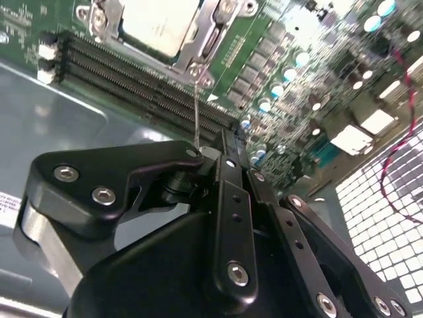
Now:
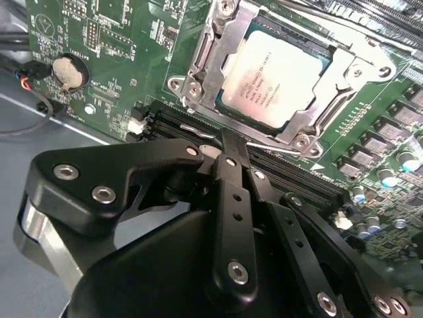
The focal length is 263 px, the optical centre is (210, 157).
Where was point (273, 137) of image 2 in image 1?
[171, 67]
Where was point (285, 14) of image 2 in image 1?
out of view
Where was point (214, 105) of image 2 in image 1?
[117, 34]
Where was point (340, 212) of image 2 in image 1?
hidden
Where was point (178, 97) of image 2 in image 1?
[87, 27]
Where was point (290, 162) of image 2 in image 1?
[190, 94]
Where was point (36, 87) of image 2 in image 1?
out of view
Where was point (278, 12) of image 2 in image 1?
out of view
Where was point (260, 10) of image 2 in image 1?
out of view
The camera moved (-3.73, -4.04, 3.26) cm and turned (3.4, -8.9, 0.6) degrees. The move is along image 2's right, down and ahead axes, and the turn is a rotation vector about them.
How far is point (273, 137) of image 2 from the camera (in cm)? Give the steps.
Same point in image 1: (171, 67)
Lens distortion: small
Without the rotation = (171, 67) rotated by (-3.4, 8.9, -0.6) degrees = (212, 85)
Parallax in x = 212 - 273 = -61 px
Pixels from centre = 212 - 210 = 2 px
Depth = (focal length * move right - pixels from centre * move ahead) / parallax = (263 * (-3.73) - 2 * 3.26) / (-61) = (-980.99 - 6.52) / (-61) = -987.51 / (-61) = 16.2 cm
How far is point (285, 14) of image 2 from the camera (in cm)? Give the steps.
Same point in image 1: out of view, so can't triangulate
Estimated depth: about 12.0 cm
